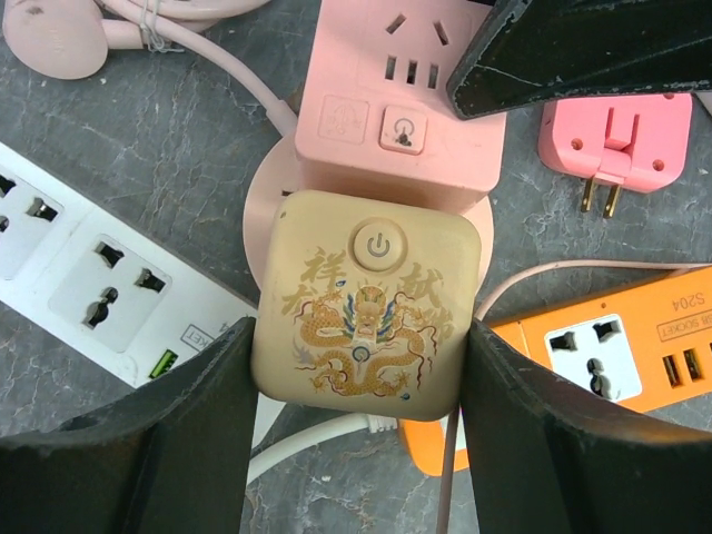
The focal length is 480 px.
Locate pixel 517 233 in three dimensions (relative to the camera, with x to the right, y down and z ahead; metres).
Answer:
(0.077, -0.016, 0.226)

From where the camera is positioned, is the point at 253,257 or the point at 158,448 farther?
the point at 253,257

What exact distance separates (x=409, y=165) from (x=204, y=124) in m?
0.129

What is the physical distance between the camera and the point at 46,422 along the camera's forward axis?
204 millimetres

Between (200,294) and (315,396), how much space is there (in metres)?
0.082

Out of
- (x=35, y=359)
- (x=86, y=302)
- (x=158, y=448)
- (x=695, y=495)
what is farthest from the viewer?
(x=35, y=359)

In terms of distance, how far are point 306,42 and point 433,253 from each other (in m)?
0.153

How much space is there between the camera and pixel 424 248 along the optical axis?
0.126m

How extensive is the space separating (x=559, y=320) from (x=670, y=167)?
96 millimetres

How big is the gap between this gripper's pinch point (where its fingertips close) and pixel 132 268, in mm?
94

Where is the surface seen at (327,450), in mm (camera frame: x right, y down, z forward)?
(-12, 80, 209)

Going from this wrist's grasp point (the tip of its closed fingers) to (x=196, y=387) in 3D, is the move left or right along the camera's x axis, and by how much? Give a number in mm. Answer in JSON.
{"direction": "left", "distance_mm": 32}

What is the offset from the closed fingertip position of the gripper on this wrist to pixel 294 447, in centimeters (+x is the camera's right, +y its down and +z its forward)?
(-2.8, 5.7, 5.4)

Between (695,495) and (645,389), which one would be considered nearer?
(695,495)

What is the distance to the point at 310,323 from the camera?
123mm

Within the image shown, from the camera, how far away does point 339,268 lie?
0.408 feet

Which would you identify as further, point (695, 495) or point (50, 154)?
point (50, 154)

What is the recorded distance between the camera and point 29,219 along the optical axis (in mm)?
183

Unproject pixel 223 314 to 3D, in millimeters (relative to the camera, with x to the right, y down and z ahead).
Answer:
(-50, 18, 184)

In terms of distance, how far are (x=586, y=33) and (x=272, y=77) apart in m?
0.156

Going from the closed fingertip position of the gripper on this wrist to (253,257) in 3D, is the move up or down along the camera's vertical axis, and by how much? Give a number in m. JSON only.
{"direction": "up", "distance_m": 0.023}

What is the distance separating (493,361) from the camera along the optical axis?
0.108m

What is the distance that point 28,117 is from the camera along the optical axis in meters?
0.218

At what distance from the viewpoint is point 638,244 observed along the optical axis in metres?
0.229

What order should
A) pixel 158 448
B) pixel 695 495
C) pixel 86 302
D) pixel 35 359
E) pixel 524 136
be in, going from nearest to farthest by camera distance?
pixel 695 495 → pixel 158 448 → pixel 86 302 → pixel 35 359 → pixel 524 136

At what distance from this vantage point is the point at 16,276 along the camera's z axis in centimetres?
18.1

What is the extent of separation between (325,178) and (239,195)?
0.090 metres
